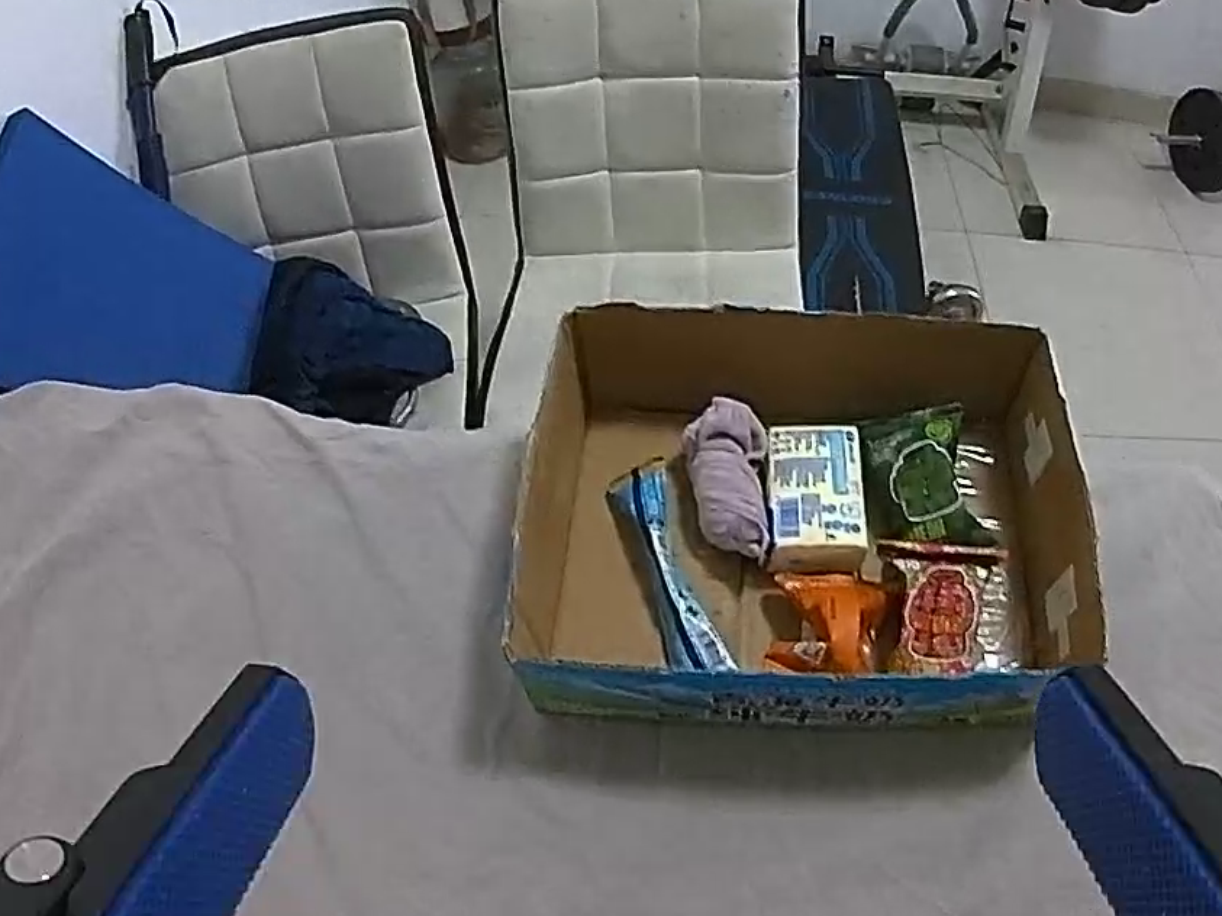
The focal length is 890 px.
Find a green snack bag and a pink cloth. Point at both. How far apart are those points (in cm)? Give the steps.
Green snack bag: pixel (908, 455), depth ≈ 60.3 cm
Pink cloth: pixel (722, 436), depth ≈ 61.1 cm
Gap across the image ≈ 13.0 cm
Depth gap = 61.1 − 60.3 = 0.8 cm
Straight-line distance = √(gap across the image² + depth gap²) = √(13.0² + 0.8²) = 13.0 cm
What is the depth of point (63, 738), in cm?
50.6
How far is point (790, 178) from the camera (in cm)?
119.7
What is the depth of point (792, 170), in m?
1.19
